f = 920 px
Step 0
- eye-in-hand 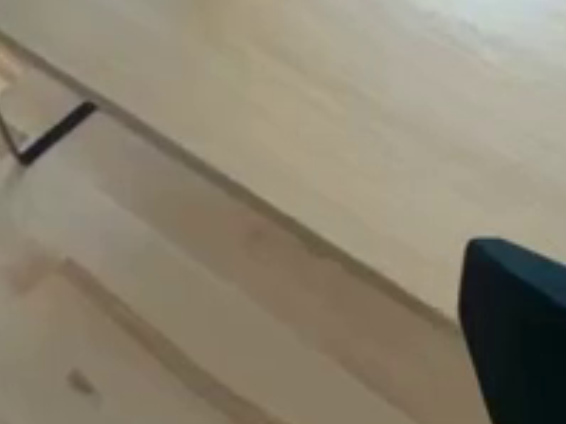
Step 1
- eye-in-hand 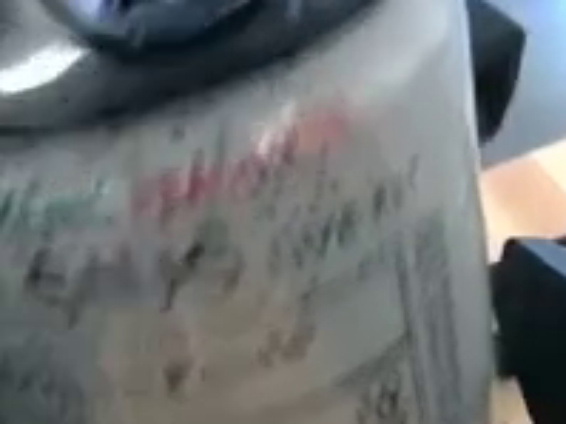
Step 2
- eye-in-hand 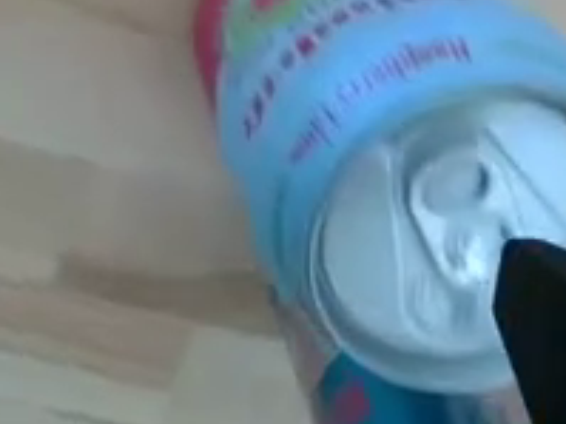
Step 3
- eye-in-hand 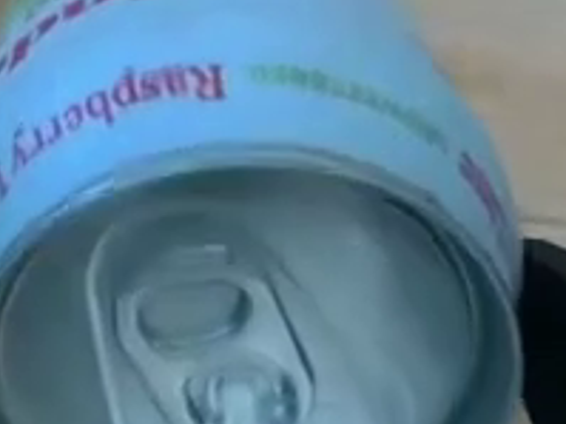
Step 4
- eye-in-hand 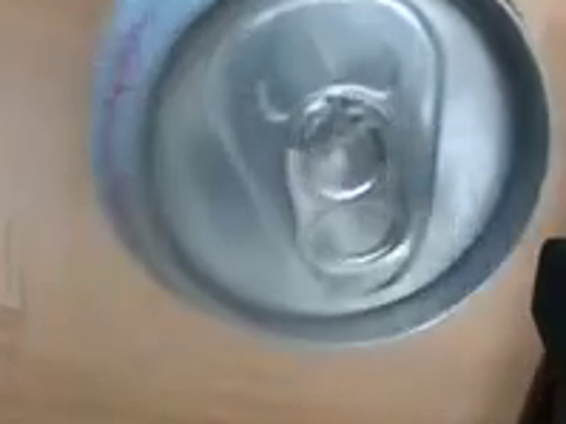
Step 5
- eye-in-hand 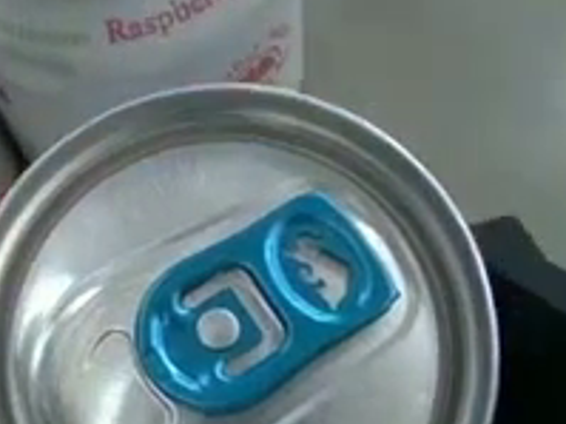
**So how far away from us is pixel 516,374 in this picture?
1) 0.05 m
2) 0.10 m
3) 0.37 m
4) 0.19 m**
2

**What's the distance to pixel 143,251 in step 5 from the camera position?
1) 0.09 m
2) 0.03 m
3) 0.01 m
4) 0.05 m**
1

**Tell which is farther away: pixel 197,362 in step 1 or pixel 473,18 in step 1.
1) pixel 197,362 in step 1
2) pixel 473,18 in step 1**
2

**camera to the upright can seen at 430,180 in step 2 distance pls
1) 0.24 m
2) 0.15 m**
2

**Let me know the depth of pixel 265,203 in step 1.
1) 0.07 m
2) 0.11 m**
1

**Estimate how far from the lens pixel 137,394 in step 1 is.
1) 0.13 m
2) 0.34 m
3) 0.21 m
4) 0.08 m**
4

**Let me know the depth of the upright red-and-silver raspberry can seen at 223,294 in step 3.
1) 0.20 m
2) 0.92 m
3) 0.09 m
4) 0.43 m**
3

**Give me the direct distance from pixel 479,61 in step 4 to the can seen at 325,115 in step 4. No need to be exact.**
0.02 m

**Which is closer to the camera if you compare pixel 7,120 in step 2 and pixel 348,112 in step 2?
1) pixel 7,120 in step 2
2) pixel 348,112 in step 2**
2

